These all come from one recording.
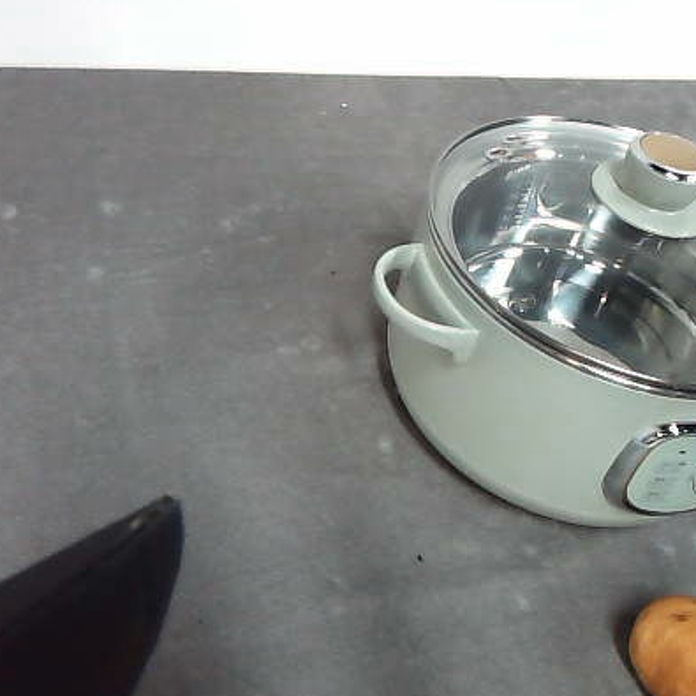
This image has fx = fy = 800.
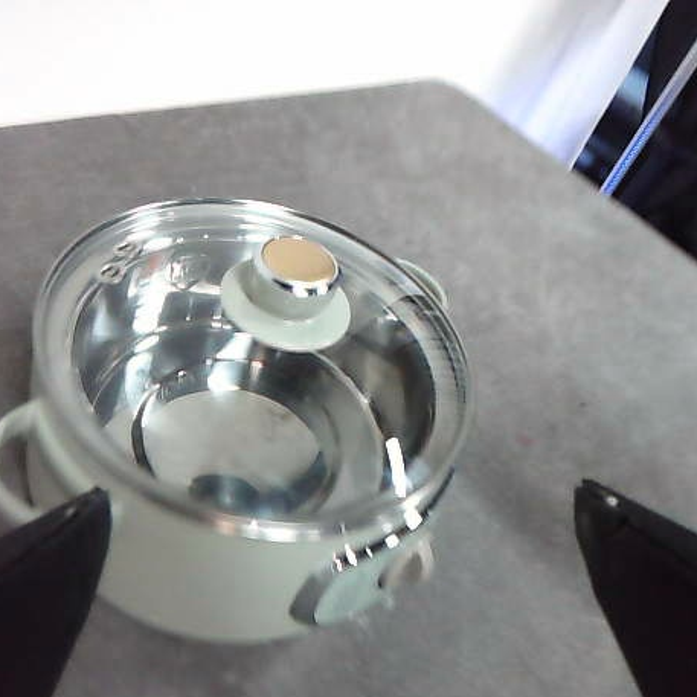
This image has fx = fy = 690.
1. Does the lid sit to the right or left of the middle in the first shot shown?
Right.
